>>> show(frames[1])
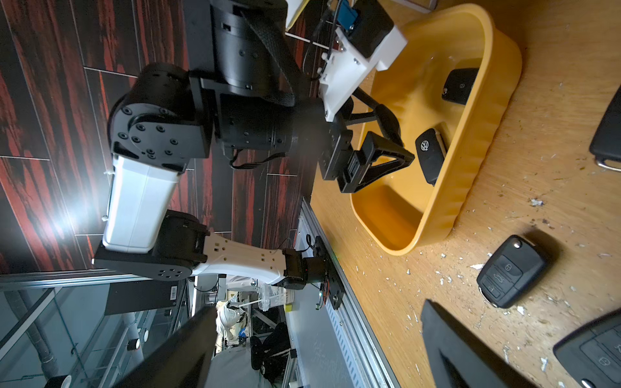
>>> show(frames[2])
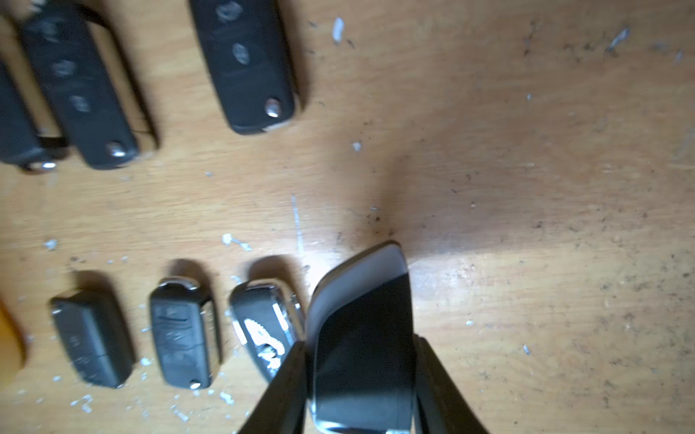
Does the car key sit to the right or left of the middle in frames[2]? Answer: left
